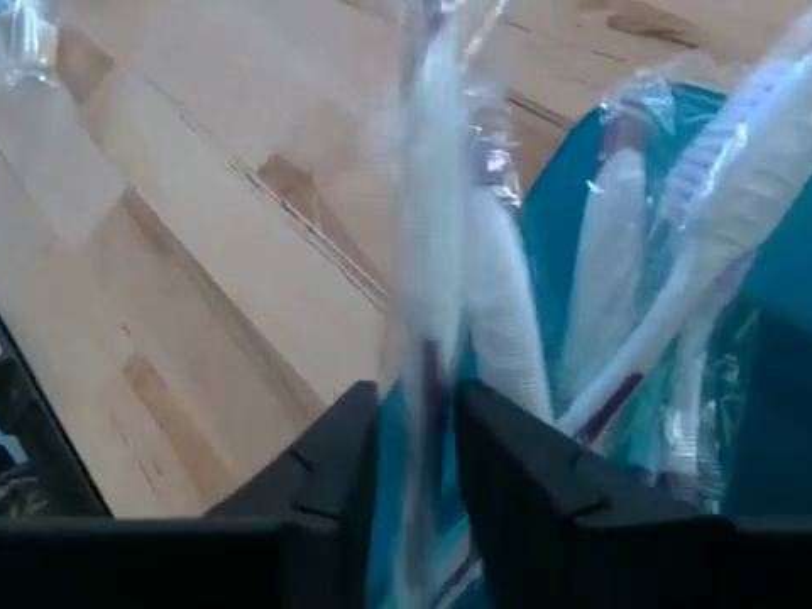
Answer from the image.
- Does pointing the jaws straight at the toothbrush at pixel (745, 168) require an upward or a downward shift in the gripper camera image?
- up
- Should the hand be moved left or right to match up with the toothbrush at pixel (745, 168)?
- right
